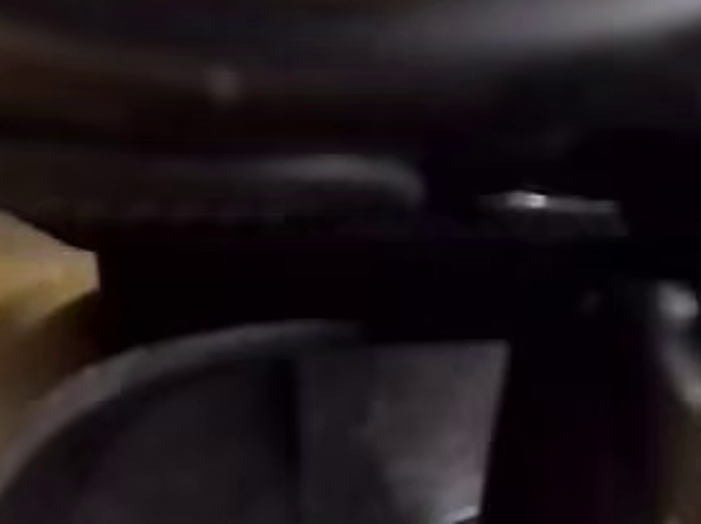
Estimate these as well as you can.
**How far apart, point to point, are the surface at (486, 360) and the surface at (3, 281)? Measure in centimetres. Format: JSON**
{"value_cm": 9}

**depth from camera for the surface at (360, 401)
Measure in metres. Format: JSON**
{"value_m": 0.08}

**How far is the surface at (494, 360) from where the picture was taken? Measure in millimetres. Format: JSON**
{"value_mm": 79}

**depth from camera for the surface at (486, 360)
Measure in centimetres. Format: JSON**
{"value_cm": 8}

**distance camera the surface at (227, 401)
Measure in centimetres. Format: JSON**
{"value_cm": 8}

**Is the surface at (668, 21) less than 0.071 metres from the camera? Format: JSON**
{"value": true}

